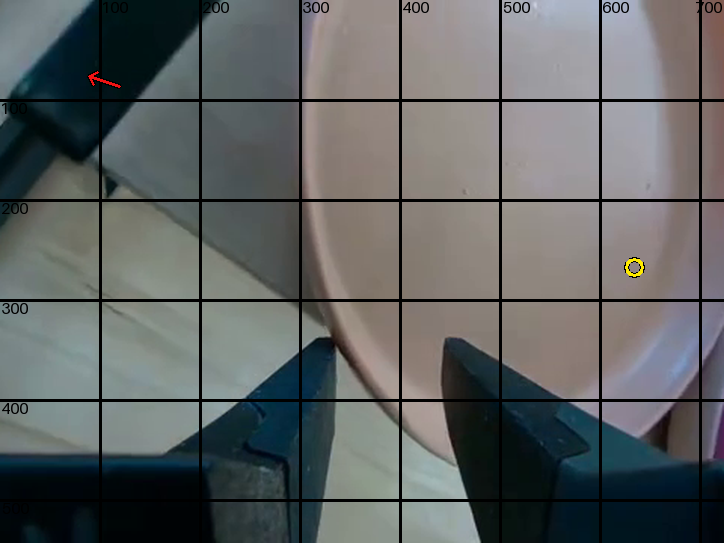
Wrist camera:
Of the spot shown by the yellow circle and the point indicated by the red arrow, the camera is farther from the spot shown by the yellow circle.
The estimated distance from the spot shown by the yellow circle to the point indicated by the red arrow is 17.6 cm.
